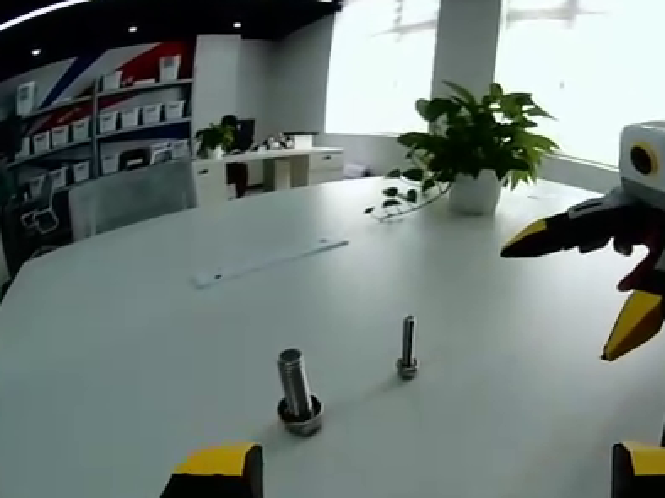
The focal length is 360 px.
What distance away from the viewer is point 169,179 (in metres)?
1.039

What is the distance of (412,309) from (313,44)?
5.009 metres

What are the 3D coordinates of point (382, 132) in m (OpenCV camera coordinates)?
(0.476, -1.244, 3.650)

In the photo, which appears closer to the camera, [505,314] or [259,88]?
[505,314]

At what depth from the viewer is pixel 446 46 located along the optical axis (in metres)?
2.683

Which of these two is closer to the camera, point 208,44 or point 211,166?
point 211,166

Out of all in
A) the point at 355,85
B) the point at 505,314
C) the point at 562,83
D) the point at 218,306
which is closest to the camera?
the point at 505,314

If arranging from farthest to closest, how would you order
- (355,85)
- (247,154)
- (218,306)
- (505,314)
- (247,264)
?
(355,85)
(247,154)
(247,264)
(218,306)
(505,314)

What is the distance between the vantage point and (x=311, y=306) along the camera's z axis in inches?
17.65

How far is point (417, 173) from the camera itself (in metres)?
0.868

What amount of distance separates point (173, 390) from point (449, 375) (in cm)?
26.9

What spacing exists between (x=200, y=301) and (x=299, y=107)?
191.17 inches

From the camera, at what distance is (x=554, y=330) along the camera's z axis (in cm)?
36.0

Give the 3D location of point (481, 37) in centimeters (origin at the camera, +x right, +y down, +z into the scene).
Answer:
(107.5, -178.9, 239.2)

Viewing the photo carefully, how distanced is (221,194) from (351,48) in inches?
95.67

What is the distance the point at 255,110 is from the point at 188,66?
1.412 metres

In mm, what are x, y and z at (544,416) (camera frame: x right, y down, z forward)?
(173, 140, 237)

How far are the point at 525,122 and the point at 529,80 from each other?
1.931 m

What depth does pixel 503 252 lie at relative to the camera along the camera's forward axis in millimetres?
249

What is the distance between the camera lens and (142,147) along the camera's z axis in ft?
13.620

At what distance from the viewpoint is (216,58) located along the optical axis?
15.467 feet

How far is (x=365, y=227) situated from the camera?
2.549 feet

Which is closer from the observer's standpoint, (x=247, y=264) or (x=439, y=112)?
(x=247, y=264)
